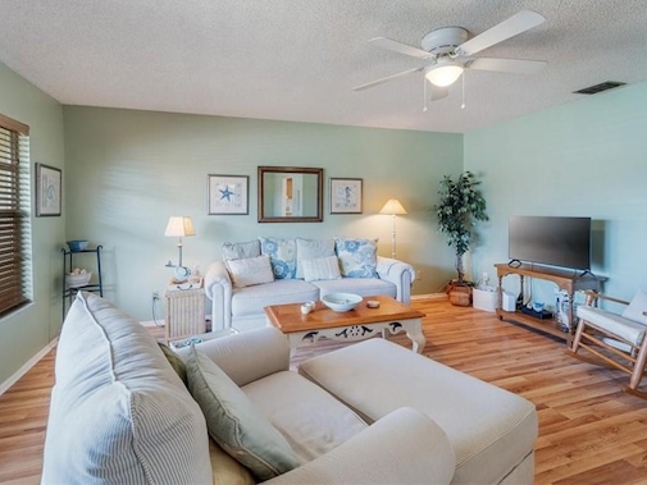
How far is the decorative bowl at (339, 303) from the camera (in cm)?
282.0
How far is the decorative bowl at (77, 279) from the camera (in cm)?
341.8
